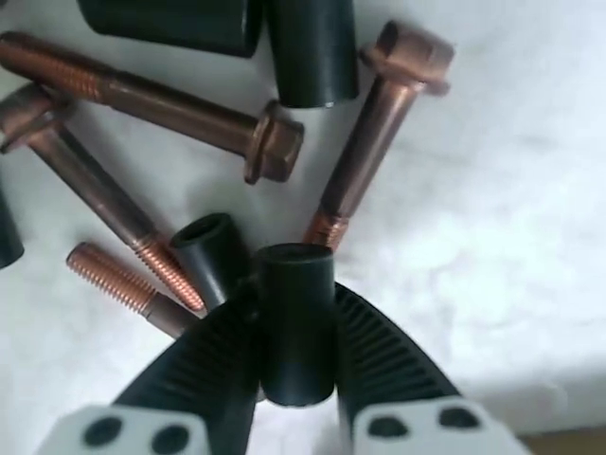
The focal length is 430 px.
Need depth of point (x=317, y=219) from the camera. 114 mm
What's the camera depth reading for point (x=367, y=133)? 98 mm
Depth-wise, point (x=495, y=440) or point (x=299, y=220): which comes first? point (x=495, y=440)
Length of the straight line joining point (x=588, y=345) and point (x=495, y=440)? 76 mm
